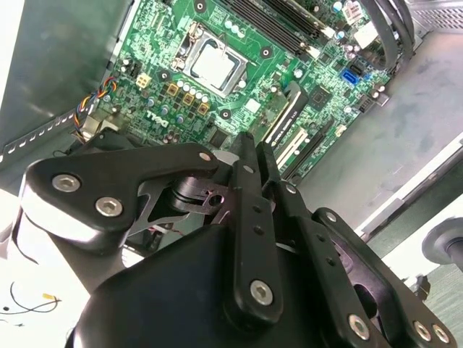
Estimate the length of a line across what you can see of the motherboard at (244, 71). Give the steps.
Real size ≈ 25.9 cm
Edges: (124, 43), (374, 103)
Apparent size = sqrt((374 - 124)^2 + (103 - 43)^2) = 257 px
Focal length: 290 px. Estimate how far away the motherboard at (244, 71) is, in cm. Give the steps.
Distance = focal length * real size / apparent size = 290 * 25.9 / 257 = 29.2 cm
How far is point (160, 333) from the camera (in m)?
0.054
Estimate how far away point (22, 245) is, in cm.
7.4
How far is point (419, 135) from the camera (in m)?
0.219
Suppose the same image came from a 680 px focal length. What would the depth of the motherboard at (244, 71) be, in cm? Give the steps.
Distance = focal length * real size / apparent size = 680 * 25.9 / 257 = 68.5 cm
